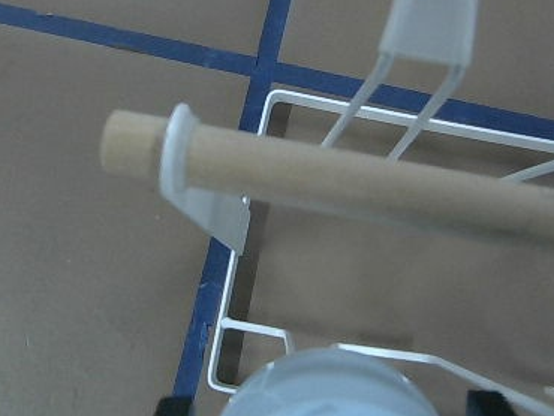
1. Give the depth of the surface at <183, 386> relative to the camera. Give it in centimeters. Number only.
29.9
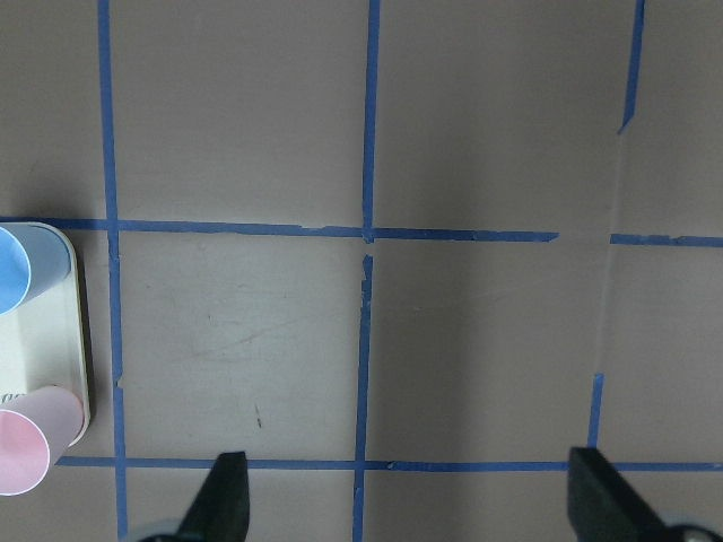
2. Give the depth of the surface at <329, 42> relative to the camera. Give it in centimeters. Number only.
47.3
